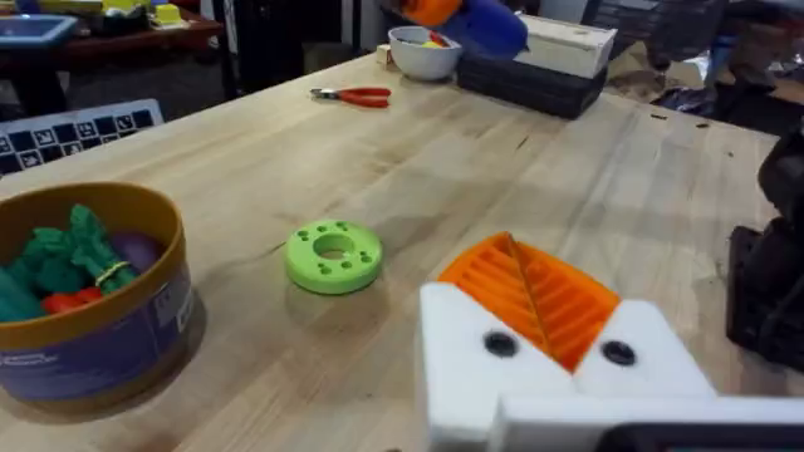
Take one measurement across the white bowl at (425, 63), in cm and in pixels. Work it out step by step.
Physical span ~ 12.5 cm
Opposite edges: (390, 40), (453, 68)
Span in pixels = sqrt((453 - 390)**2 + (68 - 40)**2) = 69 px
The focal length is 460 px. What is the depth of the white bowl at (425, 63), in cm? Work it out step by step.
Depth = focal length * physical span / span in pixels = 460 * 12.5 / 69 = 83.3 cm
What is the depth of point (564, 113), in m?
0.76
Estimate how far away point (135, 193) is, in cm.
33.1
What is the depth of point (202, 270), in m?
0.41
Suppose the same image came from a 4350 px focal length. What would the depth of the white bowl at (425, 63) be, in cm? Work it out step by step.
Depth = focal length * physical span / span in pixels = 4350 * 12.5 / 69 = 788.0 cm
